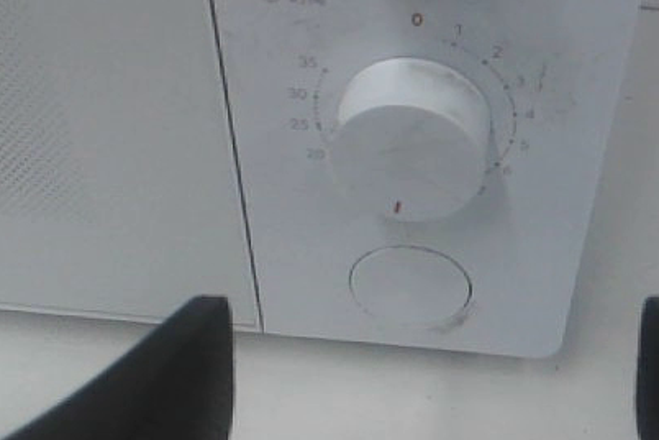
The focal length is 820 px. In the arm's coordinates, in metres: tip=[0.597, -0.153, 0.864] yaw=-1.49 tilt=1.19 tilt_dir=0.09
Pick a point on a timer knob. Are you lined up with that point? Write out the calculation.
Timer knob: pixel (409, 133)
Where the gripper would land if lowered vertically: below the image
Offset right in the image: about -0.006 m
Offset up in the image: about 0.067 m
Image right, in the arm's axes = (cos(yaw), sin(yaw)) = (cos(-1.49), sin(-1.49)) = (0.081, -0.997)
Image up, in the arm's axes = (-sin(yaw), cos(yaw)) = (0.997, 0.081)
Move = offset right * image right + offset up * image up = -0.006 * (0.081, -0.997) + 0.067 * (0.997, 0.081) = (0.066, 0.011) m
New position = tip + move = (0.597, -0.153) + (0.066, 0.011) = (0.663, -0.142) m
Length of the move = sqrt(0.066^2 + 0.011^2) = 0.067 m
Lined up (within 0.02 m)? 0.067 >= 0.02, so no
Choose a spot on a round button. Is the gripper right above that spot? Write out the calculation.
Round button: pixel (409, 286)
Where the gripper would land if lowered vertically: below the image
Offset right in the image: about -0.007 m
Offset up in the image: about 0.079 m
Image right, in the arm's axes = (cos(yaw), sin(yaw)) = (cos(-1.49), sin(-1.49)) = (0.081, -0.997)
Image up, in the arm's axes = (-sin(yaw), cos(yaw)) = (0.997, 0.081)
Move = offset right * image right + offset up * image up = -0.007 * (0.081, -0.997) + 0.079 * (0.997, 0.081) = (0.078, 0.013) m
New position = tip + move = (0.597, -0.153) + (0.078, 0.013) = (0.675, -0.140) m
Length of the move = sqrt(0.078^2 + 0.013^2) = 0.079 m
Lined up (within 0.02 m)? 0.079 >= 0.02, so no
